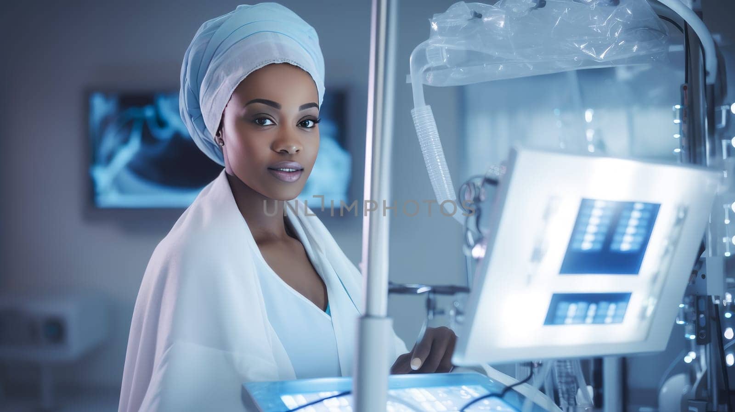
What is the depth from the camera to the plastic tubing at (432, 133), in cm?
75.6
